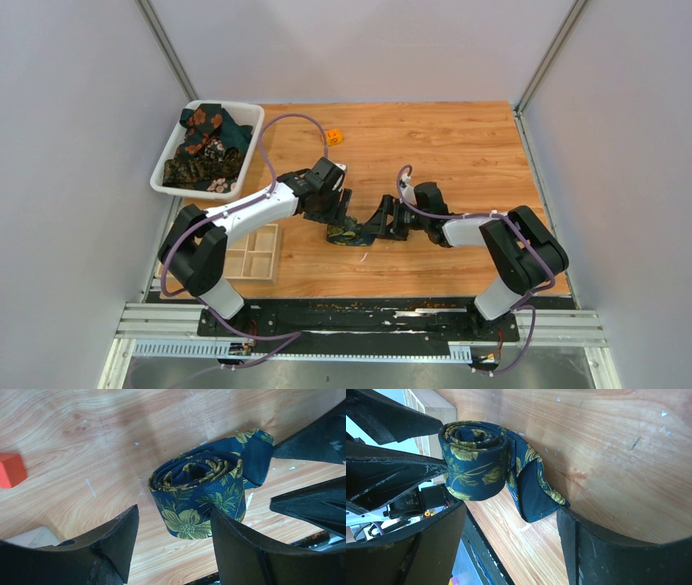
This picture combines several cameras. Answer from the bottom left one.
fingers to the red block at (11,470) how far
Roughly is fine.
15 cm
Say whether the arm needs to shift left or right to align with the roll at (199,496).
right
Please report the distance between the lens and the roll at (199,496). Roughly is fine.
14 cm
